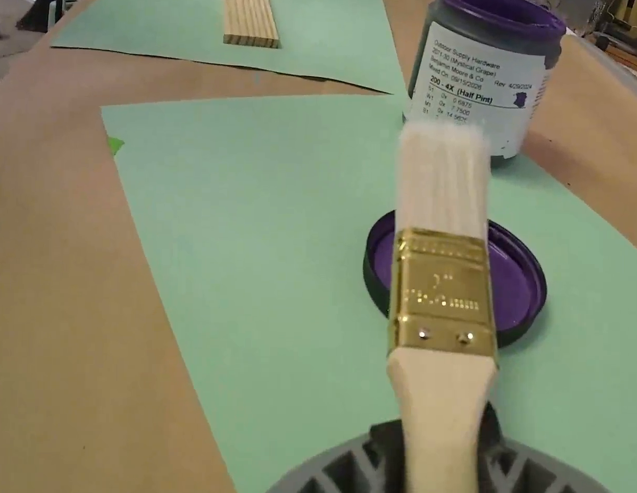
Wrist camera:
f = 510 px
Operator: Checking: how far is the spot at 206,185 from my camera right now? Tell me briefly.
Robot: Around 225 mm.
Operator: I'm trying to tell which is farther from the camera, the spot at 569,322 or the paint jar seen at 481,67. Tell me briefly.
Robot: The paint jar seen at 481,67 is the more distant one.
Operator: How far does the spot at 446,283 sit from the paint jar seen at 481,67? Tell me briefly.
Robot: Roughly 146 mm.
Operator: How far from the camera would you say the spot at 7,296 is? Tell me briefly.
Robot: 168 mm or so.
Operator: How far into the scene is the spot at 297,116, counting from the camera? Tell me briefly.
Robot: 283 mm or so.
